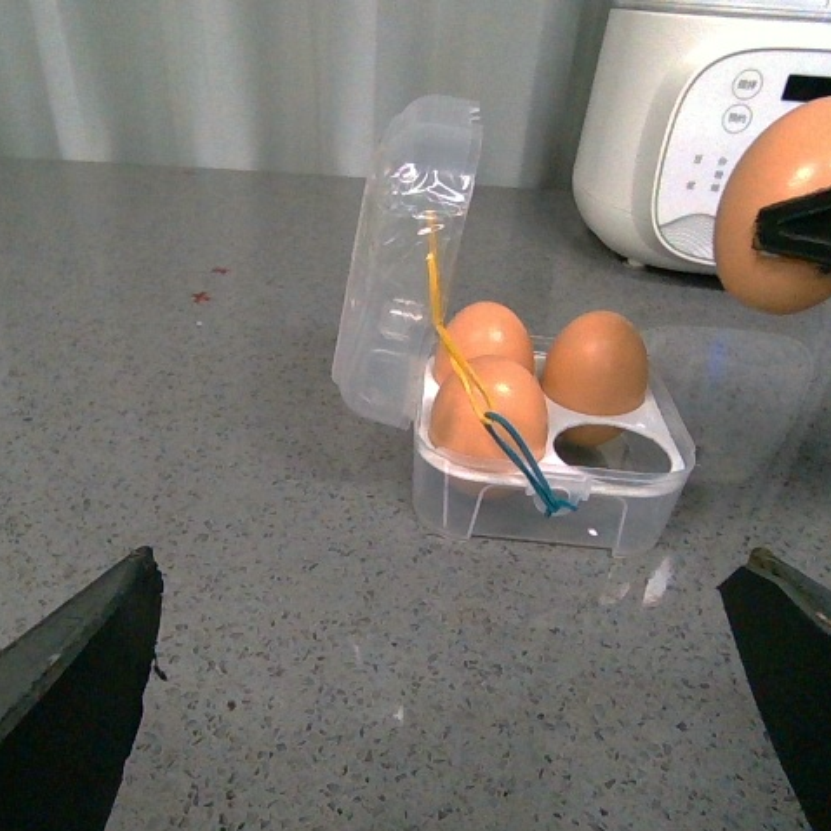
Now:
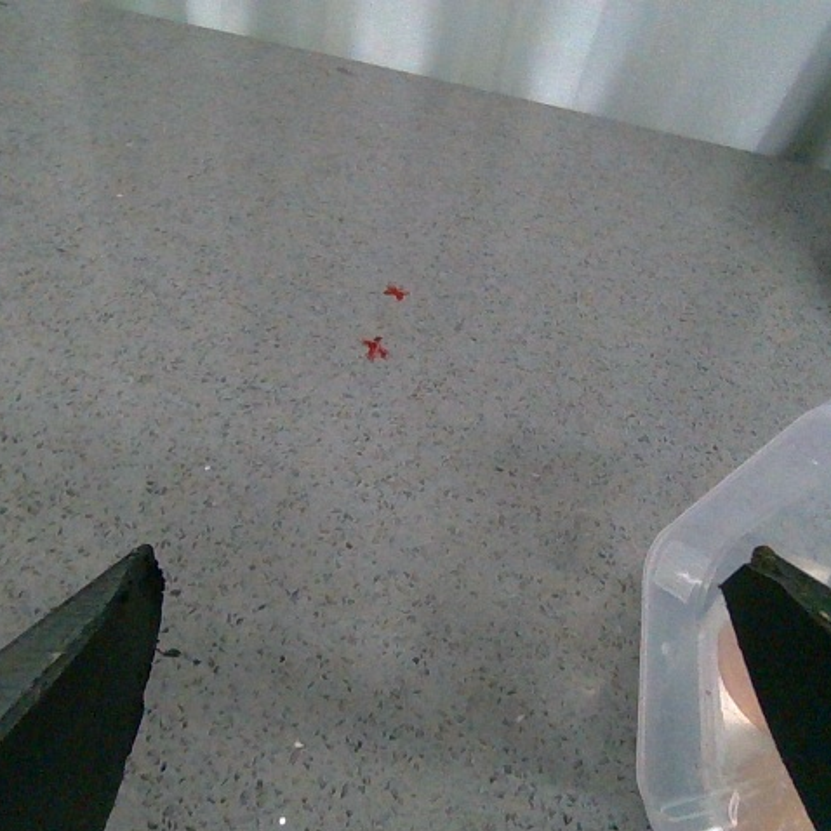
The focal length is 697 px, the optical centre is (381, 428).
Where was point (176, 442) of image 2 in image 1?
[35, 352]
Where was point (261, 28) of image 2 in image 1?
[123, 152]
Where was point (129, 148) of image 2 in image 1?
[7, 221]
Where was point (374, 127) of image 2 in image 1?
[211, 197]
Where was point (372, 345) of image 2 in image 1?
[198, 297]
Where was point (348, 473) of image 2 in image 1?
[173, 356]
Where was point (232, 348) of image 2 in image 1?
[84, 307]
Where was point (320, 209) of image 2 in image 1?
[163, 238]
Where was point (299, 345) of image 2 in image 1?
[139, 301]
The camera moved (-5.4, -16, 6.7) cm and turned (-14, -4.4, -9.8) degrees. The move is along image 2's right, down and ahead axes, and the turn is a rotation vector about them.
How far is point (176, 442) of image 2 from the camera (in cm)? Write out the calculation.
Match in image 1: (35, 352)
Lens distortion: small
Corrected for the turn = (35, 352) rotated by (14, 4.4, 9.8) degrees = (112, 121)
Disparity in y = 121 - 442 = -321 px
Pixels from centre = 121 - 428 = -307 px
Depth = (focal length · move down - pixels from centre · move ahead) / disparity = (697 · (-16) - (-307) · 6.7) / (-321) = (-11152 - (-2056.9)) / (-321) = -9095.1 / (-321) = 28.3 cm
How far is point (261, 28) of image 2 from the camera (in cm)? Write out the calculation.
Match in image 1: (123, 152)
Lens distortion: small
Corrected for the turn = (123, 152) rotated by (14, 4.4, 9.8) degrees = (221, -103)
Disparity in y = -103 - 28 = -131 px
Pixels from centre = -103 - 428 = -531 px
Depth = (focal length · move down - pixels from centre · move ahead) / disparity = (697 · (-16) - (-531) · 6.7) / (-131) = (-11152 - (-3557.7)) / (-131) = -7594.3 / (-131) = 58.0 cm
